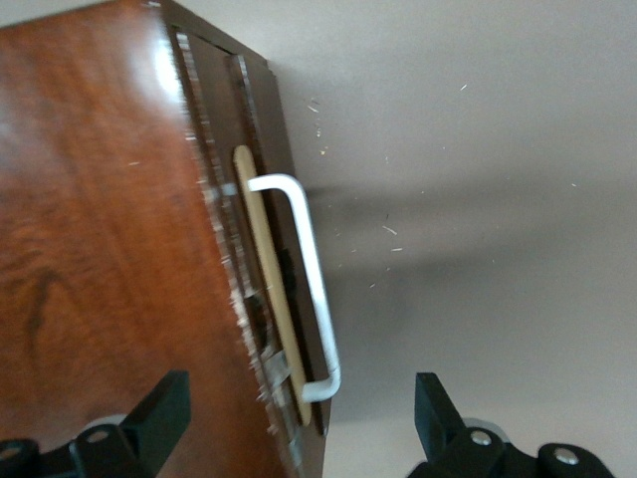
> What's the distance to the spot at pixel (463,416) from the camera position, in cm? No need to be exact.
Around 46 cm
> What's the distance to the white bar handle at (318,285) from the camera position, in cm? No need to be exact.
Around 25 cm
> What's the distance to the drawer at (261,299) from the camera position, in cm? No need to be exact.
Around 23 cm
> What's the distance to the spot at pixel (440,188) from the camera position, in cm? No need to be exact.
Around 38 cm
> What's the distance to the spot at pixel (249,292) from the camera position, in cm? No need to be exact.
Around 21 cm
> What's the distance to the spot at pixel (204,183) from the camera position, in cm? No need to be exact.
Around 18 cm
